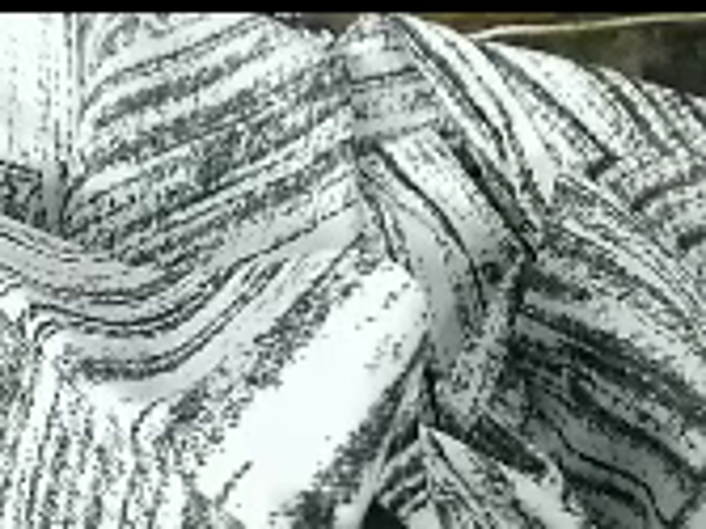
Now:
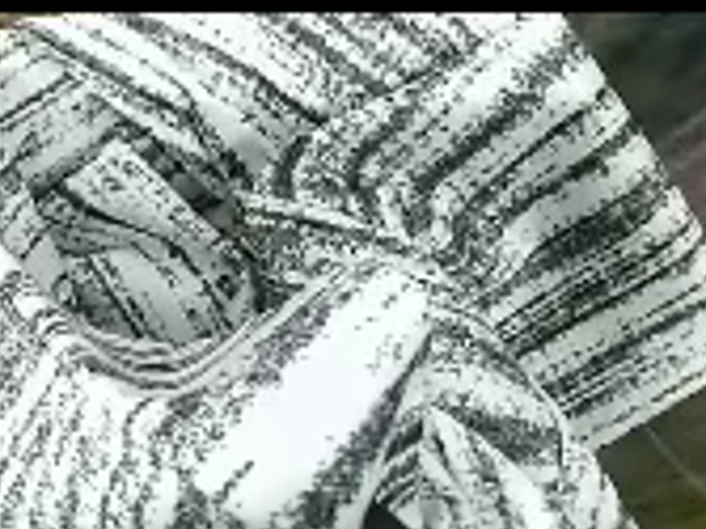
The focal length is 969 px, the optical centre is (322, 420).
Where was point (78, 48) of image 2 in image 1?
[432, 49]
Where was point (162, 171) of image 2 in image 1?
[466, 165]
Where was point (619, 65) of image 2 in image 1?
out of view
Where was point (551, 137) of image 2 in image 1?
out of view
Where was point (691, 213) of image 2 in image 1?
out of view
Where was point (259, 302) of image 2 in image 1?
[520, 293]
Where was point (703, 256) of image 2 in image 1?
out of view
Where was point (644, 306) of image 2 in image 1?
out of view
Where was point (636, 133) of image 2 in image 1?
out of view
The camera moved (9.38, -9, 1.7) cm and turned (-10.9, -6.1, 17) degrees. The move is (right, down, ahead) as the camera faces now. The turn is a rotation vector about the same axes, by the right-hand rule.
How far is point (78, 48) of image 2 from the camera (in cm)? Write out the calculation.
Match in image 1: (432, 49)
Lens distortion: small
Corrected for the turn = (432, 49) rotated by (10.9, 6.1, -17) degrees = (397, -221)
Shift in x = 397 - 78 = 319 px
Pixels from centre = 397 - 322 = 75 px
Depth = (focal length * move right - pixels from centre * move ahead) / shift = (969 * 9.38 - 75 * 1.7) / 319 = (9089.22 - 127.5) / 319 = 8961.72 / 319 = 28.1 cm
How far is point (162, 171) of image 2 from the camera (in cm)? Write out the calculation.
Match in image 1: (466, 165)
Lens distortion: small
Corrected for the turn = (466, 165) rotated by (10.9, 6.1, -17) degrees = (469, -101)
Shift in x = 469 - 162 = 307 px
Pixels from centre = 469 - 322 = 147 px
Depth = (focal length * move right - pixels from centre * move ahead) / shift = (969 * 9.38 - 147 * 1.7) / 307 = (9089.22 - 249.9) / 307 = 8839.32 / 307 = 28.8 cm
